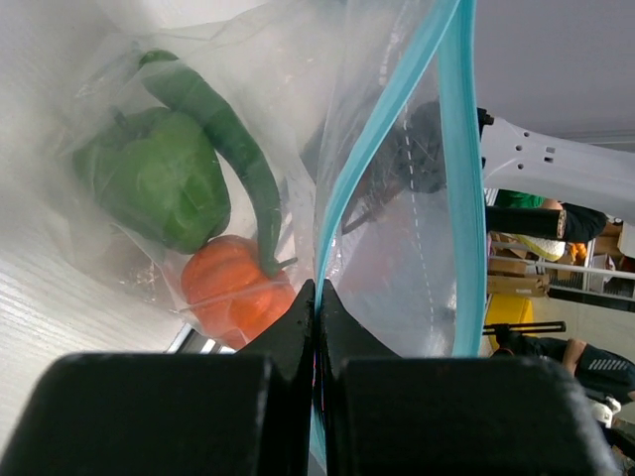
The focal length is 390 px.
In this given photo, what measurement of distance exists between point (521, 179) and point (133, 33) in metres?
0.35

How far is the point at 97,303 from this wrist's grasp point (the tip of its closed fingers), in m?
0.19

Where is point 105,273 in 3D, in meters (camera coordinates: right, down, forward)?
(-0.143, 0.026, 0.262)

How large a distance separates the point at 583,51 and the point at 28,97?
681 millimetres

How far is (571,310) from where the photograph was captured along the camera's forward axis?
377.3cm

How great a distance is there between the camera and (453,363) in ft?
0.11

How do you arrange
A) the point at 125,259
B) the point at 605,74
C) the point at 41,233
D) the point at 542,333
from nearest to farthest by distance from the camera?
the point at 41,233, the point at 125,259, the point at 605,74, the point at 542,333

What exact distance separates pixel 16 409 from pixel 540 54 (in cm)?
74.4

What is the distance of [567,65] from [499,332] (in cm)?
239.6

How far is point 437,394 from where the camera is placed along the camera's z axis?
33 mm

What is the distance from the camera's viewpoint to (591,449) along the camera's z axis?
0.097ft

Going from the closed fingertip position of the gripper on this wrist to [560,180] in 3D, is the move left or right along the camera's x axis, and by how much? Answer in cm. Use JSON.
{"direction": "right", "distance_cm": 23.1}

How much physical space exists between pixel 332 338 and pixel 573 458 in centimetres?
6.3

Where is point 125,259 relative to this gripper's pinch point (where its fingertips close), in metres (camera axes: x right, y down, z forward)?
(-0.128, -0.001, 0.114)

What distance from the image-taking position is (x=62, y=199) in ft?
0.78

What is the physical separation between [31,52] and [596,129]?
76.9cm

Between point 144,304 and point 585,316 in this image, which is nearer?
point 144,304

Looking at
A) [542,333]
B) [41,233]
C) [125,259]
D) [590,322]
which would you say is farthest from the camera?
[590,322]

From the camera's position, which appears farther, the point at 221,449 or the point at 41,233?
the point at 41,233

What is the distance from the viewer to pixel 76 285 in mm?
249

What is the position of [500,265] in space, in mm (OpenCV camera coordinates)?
(1848, 304, 3908)

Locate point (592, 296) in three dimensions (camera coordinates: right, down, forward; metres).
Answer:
(2.623, 0.583, 3.659)

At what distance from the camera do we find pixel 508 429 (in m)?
0.03

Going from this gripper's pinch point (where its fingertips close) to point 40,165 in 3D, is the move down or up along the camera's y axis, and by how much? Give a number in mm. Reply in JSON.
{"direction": "up", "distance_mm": 58}

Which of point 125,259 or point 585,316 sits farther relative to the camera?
point 585,316

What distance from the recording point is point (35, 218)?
0.745 feet

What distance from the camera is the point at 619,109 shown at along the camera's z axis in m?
0.61
